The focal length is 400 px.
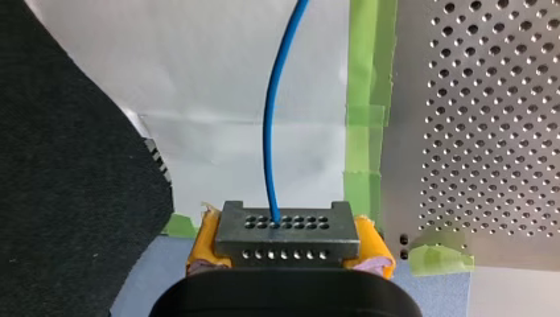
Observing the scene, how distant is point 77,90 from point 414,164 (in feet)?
1.301

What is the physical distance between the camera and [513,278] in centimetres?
54.0

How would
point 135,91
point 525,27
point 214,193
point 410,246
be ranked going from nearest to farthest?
point 525,27 → point 135,91 → point 410,246 → point 214,193

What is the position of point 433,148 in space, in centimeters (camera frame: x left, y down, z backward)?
(-16.1, -2.2, -42.0)

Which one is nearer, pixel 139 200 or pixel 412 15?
pixel 412 15

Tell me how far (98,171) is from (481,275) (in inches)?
20.72

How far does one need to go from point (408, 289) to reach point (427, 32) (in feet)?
1.343

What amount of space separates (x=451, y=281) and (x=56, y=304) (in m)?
0.519

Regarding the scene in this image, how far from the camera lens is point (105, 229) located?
0.492 m

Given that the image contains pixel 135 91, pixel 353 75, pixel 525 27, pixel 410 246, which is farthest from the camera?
pixel 410 246

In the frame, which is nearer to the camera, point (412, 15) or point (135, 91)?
point (412, 15)

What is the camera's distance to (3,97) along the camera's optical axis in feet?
1.304

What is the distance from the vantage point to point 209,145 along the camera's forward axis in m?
0.508

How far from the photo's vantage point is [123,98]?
0.498 m

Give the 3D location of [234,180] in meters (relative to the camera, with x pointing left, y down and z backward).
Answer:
(0.063, 0.014, -0.532)

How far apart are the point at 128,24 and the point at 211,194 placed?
0.244 meters

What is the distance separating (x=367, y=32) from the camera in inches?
14.15

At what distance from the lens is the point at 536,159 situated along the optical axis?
1.312 feet

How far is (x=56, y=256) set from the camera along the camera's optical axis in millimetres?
427

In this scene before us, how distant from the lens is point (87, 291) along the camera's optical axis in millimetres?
476

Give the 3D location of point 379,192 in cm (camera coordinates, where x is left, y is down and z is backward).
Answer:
(-11.8, 2.7, -47.6)

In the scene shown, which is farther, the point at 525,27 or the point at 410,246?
the point at 410,246

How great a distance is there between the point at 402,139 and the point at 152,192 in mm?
352
